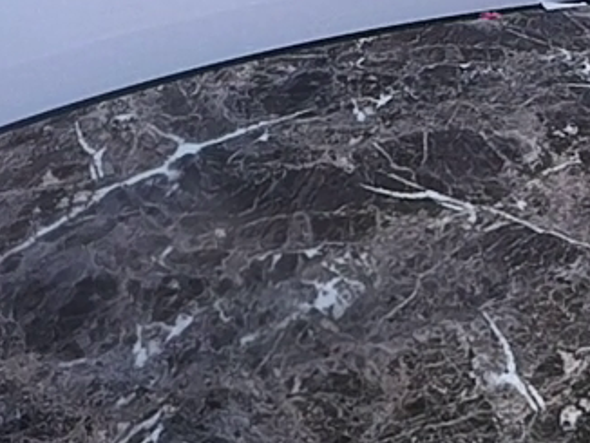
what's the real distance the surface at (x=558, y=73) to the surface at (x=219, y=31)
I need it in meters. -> 0.308
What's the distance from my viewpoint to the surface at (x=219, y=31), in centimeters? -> 52.3
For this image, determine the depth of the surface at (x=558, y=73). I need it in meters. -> 0.530
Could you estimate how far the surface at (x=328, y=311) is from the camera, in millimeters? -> 365
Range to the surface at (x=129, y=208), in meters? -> 0.416
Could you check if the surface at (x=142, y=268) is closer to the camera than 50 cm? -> Yep.
